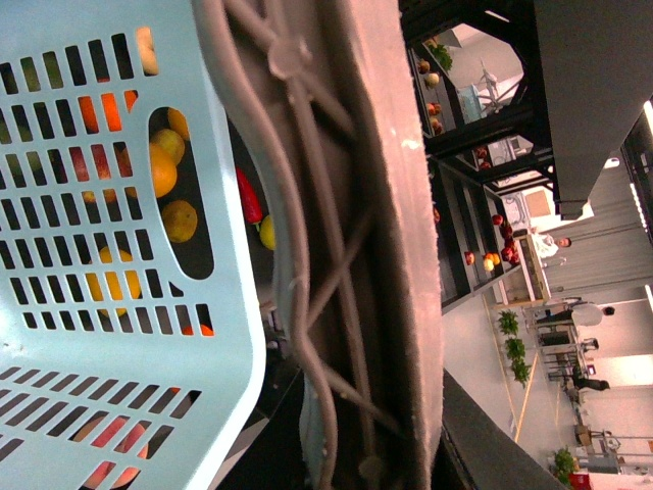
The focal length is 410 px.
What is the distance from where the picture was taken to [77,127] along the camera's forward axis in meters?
0.248

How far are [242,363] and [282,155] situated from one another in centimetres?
21.6

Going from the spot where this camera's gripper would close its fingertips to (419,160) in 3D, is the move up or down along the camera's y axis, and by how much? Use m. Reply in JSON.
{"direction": "up", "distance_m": 0.037}

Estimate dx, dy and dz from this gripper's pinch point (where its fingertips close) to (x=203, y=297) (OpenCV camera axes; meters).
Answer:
(-0.085, 0.009, 0.151)

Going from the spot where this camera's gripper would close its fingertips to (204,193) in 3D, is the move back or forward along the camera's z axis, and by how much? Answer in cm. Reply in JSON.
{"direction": "forward", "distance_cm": 12.9}

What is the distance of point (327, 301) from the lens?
7.1cm

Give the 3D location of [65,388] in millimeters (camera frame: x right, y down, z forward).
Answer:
(-166, 89, 258)

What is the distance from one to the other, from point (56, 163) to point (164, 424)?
0.590 feet

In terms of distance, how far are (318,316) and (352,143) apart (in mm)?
30

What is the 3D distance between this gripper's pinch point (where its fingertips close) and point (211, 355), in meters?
0.187

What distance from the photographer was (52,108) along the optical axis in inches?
9.72

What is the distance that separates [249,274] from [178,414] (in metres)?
0.095

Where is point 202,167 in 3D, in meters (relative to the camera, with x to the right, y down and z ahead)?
(-0.069, -0.045, 0.227)

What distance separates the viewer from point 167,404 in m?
0.241

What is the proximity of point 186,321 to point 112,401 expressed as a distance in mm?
64

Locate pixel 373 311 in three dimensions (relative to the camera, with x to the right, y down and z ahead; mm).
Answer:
(8, 11, 70)

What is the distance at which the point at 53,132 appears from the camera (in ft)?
0.812

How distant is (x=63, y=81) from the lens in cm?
24.0

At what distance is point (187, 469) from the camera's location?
205mm

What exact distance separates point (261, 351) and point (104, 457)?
0.101 m

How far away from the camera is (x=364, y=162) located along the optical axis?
0.067 m

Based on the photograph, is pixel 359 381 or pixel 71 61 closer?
pixel 359 381

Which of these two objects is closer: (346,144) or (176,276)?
(346,144)

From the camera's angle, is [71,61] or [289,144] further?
[71,61]

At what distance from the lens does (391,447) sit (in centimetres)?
6.8
